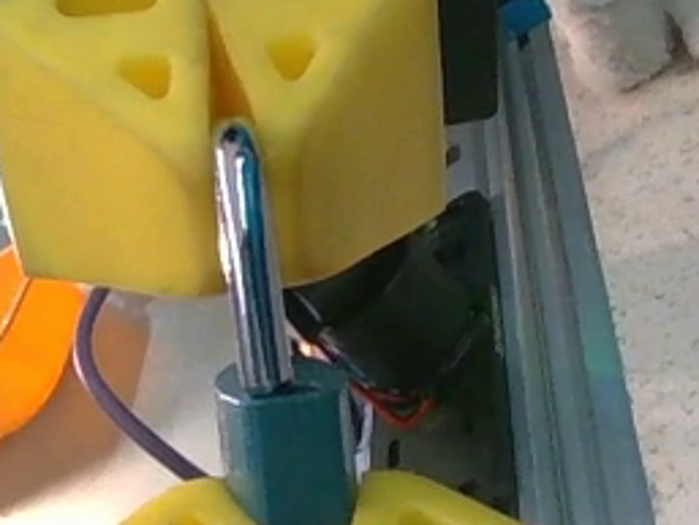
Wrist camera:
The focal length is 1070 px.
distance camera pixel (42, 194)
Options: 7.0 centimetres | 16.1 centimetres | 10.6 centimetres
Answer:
10.6 centimetres
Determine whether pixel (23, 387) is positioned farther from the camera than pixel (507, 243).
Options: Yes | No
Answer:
Yes
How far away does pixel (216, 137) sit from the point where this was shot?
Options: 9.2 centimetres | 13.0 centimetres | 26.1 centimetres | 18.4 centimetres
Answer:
9.2 centimetres
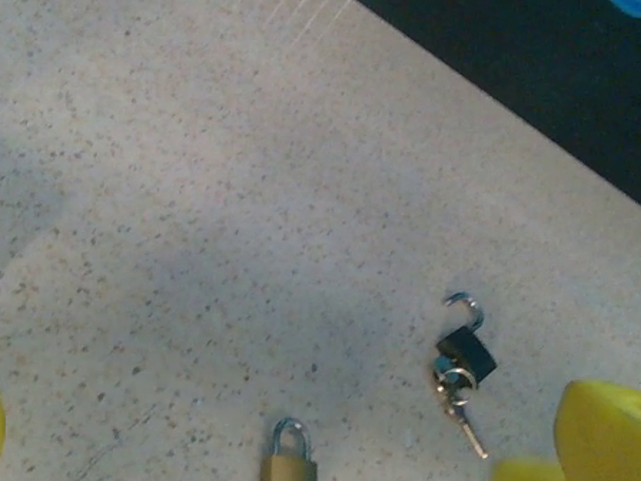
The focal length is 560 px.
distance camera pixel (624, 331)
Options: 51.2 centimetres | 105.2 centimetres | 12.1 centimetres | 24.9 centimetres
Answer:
51.2 centimetres
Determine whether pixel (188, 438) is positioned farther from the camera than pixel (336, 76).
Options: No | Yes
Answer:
No
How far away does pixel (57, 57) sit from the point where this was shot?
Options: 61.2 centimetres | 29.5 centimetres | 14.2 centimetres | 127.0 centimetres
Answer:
29.5 centimetres
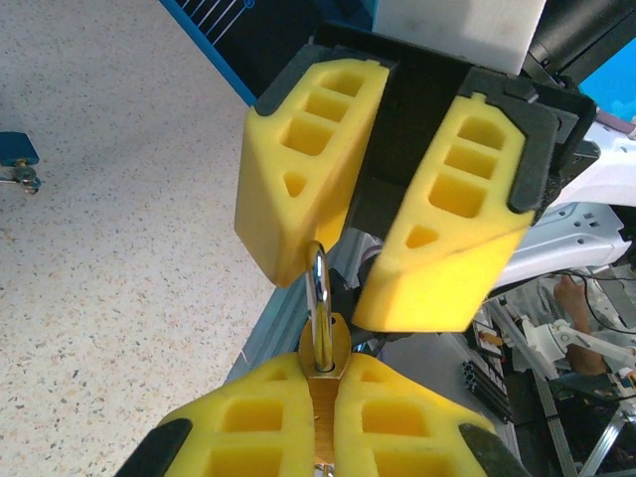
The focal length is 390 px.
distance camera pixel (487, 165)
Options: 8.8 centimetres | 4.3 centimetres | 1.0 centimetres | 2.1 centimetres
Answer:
8.8 centimetres
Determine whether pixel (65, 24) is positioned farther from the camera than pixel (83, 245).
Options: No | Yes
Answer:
Yes
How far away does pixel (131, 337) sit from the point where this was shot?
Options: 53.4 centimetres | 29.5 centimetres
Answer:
29.5 centimetres
